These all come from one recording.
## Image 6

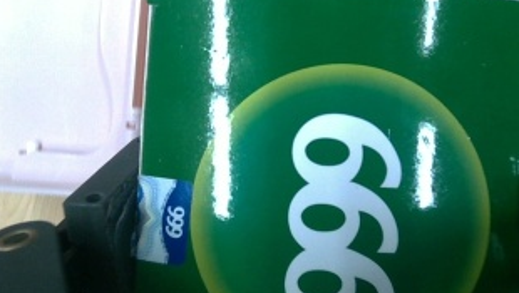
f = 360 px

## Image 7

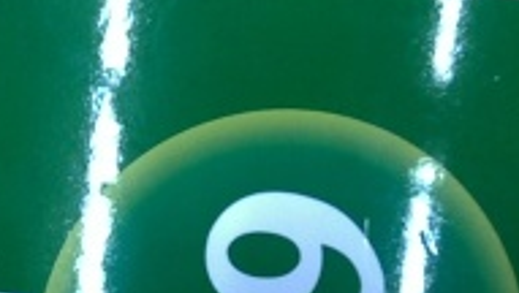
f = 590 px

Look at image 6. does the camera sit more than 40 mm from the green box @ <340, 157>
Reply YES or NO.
YES.
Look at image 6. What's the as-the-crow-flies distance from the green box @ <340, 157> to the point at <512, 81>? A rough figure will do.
About 38 mm.
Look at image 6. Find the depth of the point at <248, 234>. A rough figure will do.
About 73 mm.
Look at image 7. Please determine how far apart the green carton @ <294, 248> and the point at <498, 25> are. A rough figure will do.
About 37 mm.
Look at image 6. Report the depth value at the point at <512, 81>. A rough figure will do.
About 68 mm.
